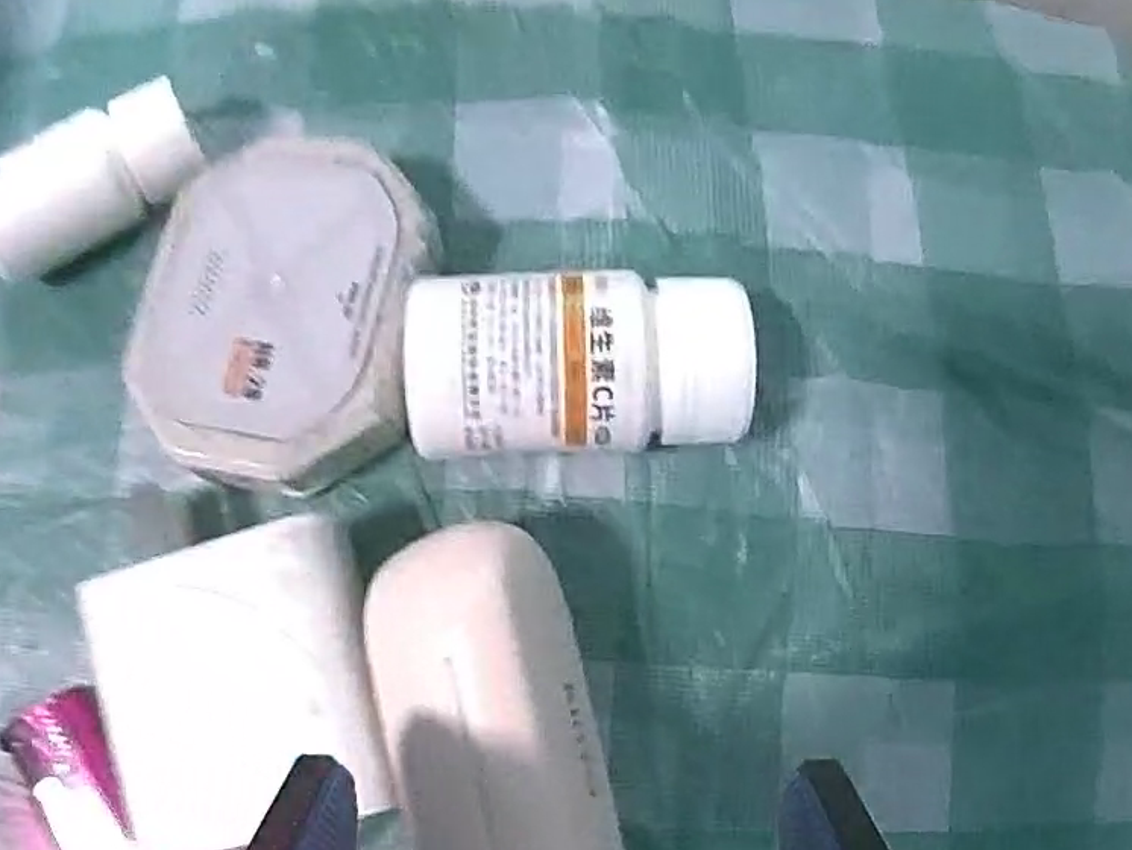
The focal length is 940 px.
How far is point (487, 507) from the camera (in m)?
0.17
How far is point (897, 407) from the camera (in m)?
0.18
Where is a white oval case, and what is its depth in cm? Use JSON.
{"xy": [487, 761], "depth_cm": 13.5}
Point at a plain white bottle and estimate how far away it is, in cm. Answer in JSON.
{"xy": [76, 176], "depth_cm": 15.7}
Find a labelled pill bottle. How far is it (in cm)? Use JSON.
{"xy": [578, 366], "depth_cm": 14.5}
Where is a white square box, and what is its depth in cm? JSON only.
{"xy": [220, 686], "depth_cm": 14.2}
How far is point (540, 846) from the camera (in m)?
0.13
